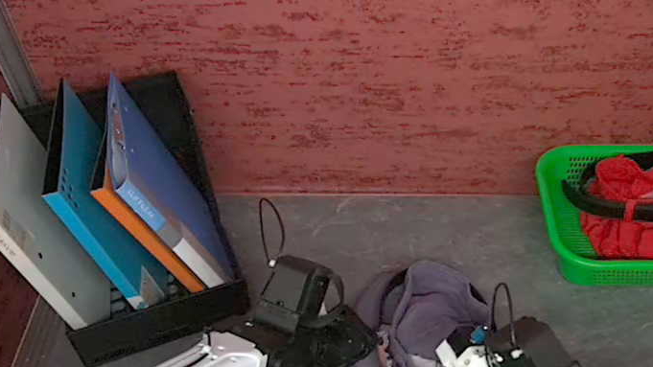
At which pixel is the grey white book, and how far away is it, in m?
(11, 212), 0.827 m
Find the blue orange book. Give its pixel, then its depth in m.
(143, 193), 0.844 m
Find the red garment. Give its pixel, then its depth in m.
(609, 176), 1.193 m
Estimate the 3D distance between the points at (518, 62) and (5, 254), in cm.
75.6
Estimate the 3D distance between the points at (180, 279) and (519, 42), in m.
0.601
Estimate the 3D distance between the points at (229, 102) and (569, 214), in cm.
60.6
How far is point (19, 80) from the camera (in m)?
1.048
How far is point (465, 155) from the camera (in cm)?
119.9
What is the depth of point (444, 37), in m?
1.019
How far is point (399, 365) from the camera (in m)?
0.951
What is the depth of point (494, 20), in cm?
99.5
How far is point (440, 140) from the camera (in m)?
1.169
